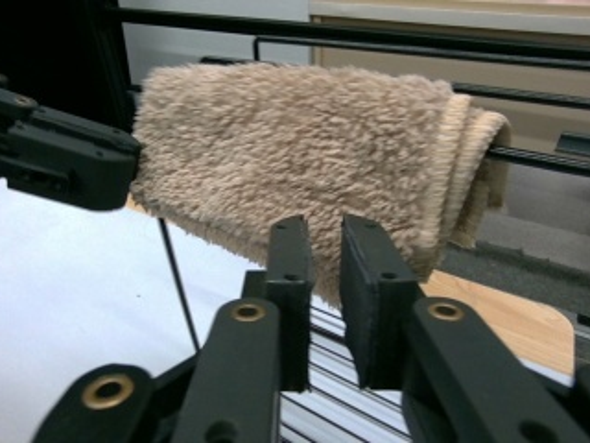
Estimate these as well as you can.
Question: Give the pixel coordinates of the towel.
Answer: 295,146

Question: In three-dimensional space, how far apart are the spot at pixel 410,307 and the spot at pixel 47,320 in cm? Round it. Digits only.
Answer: 44

